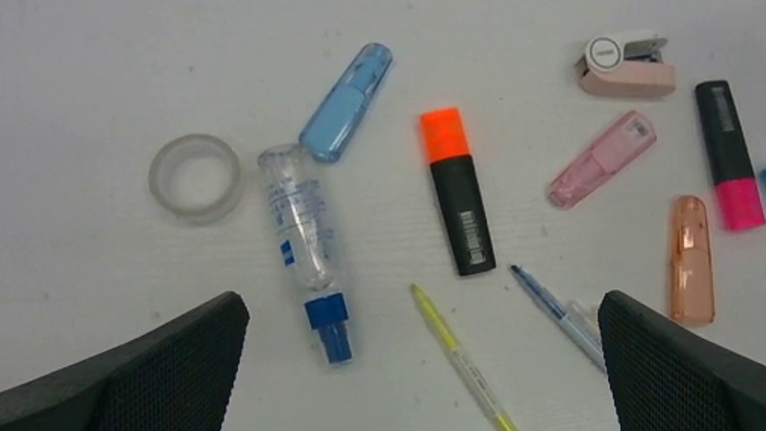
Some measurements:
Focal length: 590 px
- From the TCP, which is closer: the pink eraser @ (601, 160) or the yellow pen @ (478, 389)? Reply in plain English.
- The yellow pen is the nearer one.
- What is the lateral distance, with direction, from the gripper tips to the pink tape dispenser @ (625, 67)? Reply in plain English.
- About 12.6 centimeters right.
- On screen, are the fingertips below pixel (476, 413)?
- No.
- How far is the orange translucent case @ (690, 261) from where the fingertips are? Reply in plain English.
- It's 28.4 centimeters.
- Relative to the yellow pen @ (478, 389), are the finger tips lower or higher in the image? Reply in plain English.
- The finger tips are higher in the image.
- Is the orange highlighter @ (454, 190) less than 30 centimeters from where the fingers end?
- yes
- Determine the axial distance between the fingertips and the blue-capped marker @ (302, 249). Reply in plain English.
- Something like 13.7 centimeters.
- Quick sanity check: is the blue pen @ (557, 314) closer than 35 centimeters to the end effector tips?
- yes
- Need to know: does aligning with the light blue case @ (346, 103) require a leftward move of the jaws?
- yes
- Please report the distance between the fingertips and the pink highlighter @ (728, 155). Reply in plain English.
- The pink highlighter @ (728, 155) is 32.5 centimeters away.
